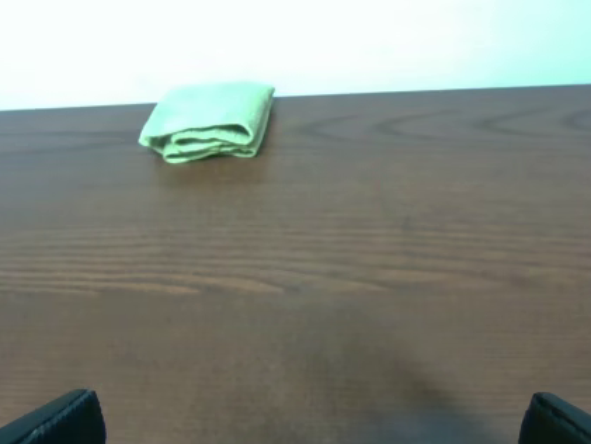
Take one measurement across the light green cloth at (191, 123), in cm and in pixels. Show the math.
True span ≈ 12.9 cm
Edge pixels: (144, 127), (267, 117)
Span in pixels = √((267 - 144)² + (127 - 117)²) = 123 px
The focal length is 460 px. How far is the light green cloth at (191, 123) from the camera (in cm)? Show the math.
Distance from the camera = focal length · true span / span in pixels = 460 · 12.9 / 123 = 48.2 cm
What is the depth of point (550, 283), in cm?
31.9
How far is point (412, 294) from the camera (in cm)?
32.0
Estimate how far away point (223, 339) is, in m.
0.300
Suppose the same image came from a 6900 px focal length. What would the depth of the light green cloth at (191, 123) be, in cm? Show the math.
Distance from the camera = focal length · true span / span in pixels = 6900 · 12.9 / 123 = 723.7 cm
